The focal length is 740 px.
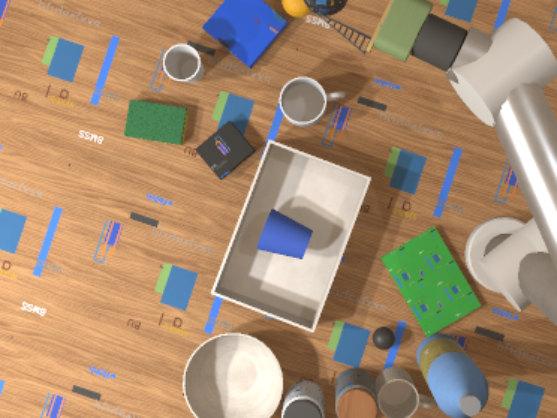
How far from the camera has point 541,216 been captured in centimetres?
100.0

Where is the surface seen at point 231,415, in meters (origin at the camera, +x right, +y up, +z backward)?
(-0.086, -0.386, -1.424)

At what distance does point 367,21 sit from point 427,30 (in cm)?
39.5

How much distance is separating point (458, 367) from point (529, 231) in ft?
0.814

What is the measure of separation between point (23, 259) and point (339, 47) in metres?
0.735

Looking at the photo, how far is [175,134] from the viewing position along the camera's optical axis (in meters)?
1.409

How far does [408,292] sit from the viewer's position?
4.621ft

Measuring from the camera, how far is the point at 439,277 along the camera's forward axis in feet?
4.604

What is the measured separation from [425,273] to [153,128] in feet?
1.921

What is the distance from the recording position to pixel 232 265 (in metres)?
1.438

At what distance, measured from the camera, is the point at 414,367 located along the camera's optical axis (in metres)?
1.425

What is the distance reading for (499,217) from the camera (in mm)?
1372

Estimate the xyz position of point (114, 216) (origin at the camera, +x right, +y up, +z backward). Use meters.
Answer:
(-0.314, -0.014, -1.453)

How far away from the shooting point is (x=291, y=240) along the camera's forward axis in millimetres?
1355

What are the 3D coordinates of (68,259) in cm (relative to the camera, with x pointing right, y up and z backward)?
(-40.3, -9.7, -146.2)

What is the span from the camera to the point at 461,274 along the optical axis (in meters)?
1.400
